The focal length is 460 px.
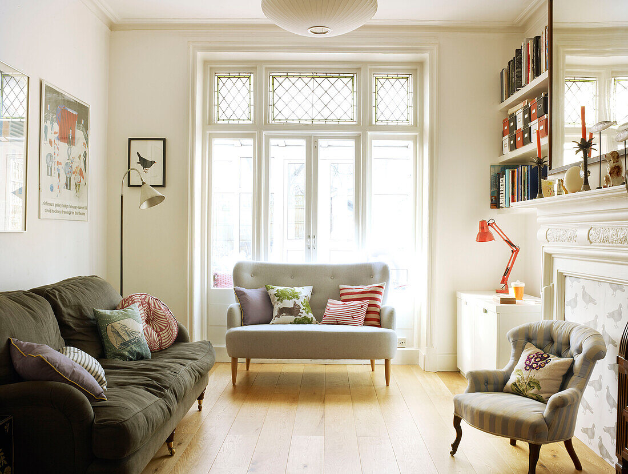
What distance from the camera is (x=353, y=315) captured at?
378 centimetres

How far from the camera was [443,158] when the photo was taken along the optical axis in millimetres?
4105

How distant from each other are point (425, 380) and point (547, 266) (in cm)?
140

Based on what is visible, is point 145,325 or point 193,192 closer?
point 145,325

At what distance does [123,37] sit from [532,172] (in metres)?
3.71

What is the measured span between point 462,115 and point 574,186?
5.66 feet

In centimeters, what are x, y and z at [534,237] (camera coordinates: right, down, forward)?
(187, 0, 389)

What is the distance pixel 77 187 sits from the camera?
3592mm

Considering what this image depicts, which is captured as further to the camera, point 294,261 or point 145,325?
point 294,261

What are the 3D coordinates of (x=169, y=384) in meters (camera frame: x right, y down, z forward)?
(-0.74, 0.76, 2.36)

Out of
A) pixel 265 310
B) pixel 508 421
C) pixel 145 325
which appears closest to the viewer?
pixel 508 421

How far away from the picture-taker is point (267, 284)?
13.4 feet

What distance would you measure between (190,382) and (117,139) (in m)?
2.56

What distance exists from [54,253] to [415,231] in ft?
9.91

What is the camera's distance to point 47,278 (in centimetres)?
324

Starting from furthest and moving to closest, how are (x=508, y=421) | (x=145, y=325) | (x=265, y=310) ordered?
(x=265, y=310) > (x=145, y=325) > (x=508, y=421)

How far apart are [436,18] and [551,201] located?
212 centimetres

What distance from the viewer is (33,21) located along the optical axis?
3012mm

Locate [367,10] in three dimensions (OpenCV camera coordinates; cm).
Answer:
(28, -119, 242)

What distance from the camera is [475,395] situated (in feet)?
7.92

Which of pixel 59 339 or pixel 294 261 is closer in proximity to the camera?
pixel 59 339

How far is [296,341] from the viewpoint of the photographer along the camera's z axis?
11.6 feet

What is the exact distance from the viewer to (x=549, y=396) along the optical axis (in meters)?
2.31
